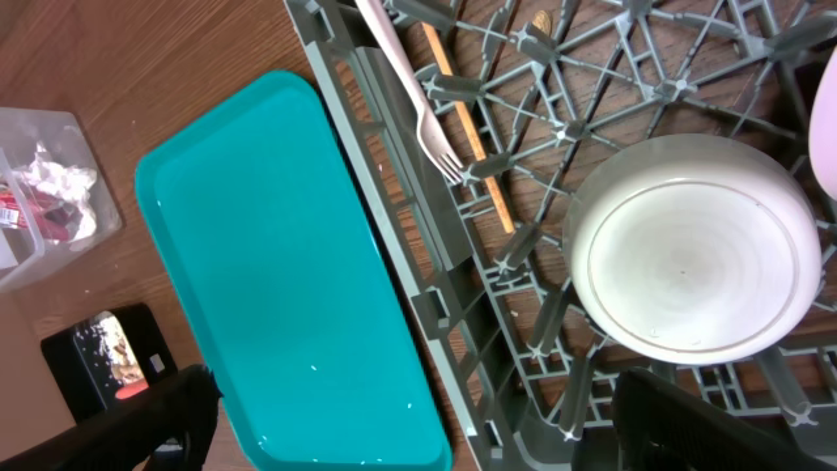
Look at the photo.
**aligned with the thin wooden chopstick within 4 cm? Write 1 for yes and 0 for no.**
0

**Along the approach axis only, how far from the fingertips to the fork (cm)? Round it.**
Close to 23 cm.

**Should the end effector go left or right so it's aligned with the fork?**
I'm going with right.

**The small white bowl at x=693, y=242 is to the right of the end effector, true? Write 1 for yes and 0 for no.**
1

**In gripper-forward terms, how far away is the small white bowl from the tips (cm)? Round it.**
10 cm along the approach axis.

**How far must you still advance to be level with the thin wooden chopstick (cm)? Round it.**
24 cm forward.

